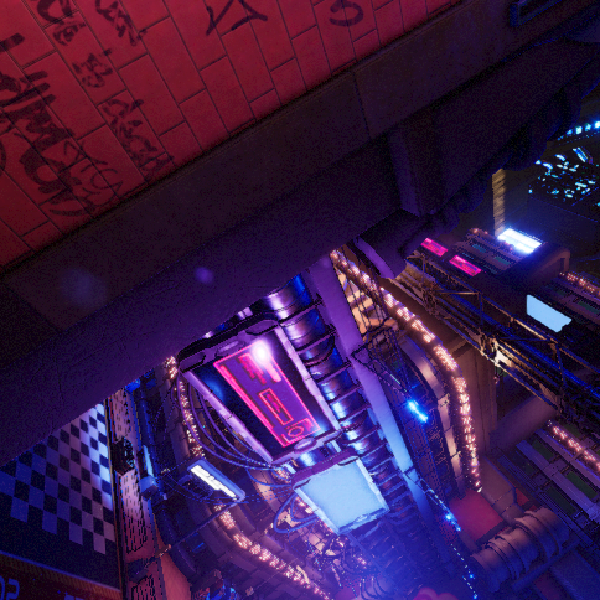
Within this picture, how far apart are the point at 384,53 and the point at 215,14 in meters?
2.79

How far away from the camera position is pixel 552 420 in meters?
53.3

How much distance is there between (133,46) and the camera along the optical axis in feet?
16.1

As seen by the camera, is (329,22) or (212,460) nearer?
(329,22)

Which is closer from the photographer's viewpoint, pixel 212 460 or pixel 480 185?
pixel 480 185

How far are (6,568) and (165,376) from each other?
20.5 m

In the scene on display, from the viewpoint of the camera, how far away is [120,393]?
31.2 meters

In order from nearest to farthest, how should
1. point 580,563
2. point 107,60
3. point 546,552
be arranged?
1. point 107,60
2. point 546,552
3. point 580,563

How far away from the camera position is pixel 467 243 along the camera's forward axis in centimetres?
7757

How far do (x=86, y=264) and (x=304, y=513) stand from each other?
99.4 feet

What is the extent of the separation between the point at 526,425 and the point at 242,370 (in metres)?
49.7

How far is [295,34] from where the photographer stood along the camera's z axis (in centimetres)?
575

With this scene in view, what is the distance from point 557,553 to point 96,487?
122ft

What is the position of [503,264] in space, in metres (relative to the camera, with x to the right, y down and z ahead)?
(35.10, -6.49, 71.08)

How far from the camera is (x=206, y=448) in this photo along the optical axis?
50.8ft

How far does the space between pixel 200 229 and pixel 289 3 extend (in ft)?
12.0

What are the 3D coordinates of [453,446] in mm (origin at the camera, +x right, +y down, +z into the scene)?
(12939, 12356, 36116)

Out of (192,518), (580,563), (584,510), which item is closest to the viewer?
(192,518)

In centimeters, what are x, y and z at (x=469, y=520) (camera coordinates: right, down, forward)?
(1668, 2169, 4286)

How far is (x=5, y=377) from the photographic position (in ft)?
24.8

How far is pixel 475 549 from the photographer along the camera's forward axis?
128 feet

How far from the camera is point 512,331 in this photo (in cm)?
2463
